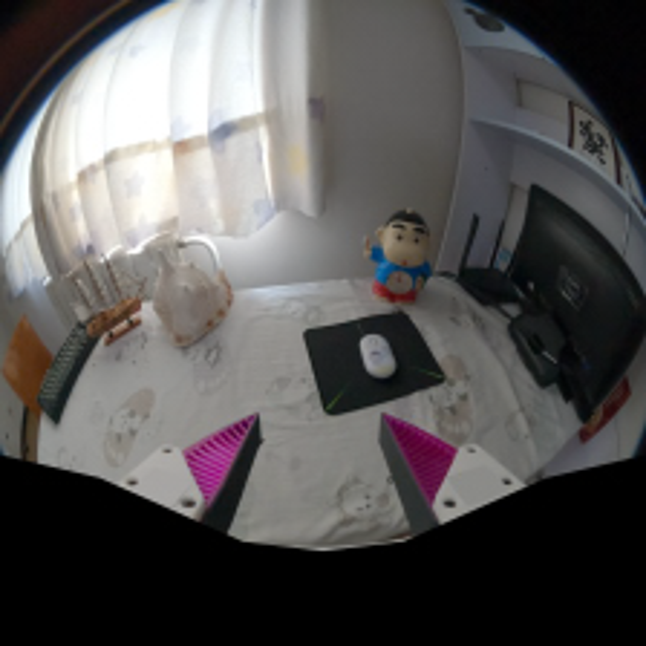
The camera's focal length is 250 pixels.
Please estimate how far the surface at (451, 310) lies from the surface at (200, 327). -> 61.4 centimeters
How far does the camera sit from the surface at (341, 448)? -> 36.3 centimeters
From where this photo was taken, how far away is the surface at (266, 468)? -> 33.3 centimeters
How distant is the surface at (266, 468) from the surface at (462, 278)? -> 70.7 centimeters
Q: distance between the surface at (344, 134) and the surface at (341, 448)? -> 76.8 centimeters
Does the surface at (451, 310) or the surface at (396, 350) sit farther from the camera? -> The surface at (451, 310)
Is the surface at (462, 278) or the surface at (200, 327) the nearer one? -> The surface at (200, 327)
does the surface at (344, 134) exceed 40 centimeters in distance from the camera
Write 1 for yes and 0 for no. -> 1
